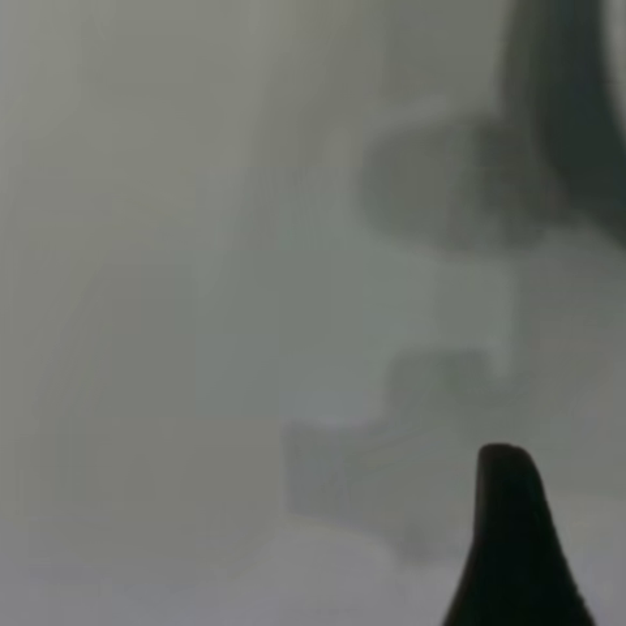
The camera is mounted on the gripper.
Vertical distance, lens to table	20.9 cm
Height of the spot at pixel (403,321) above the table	0.0 cm
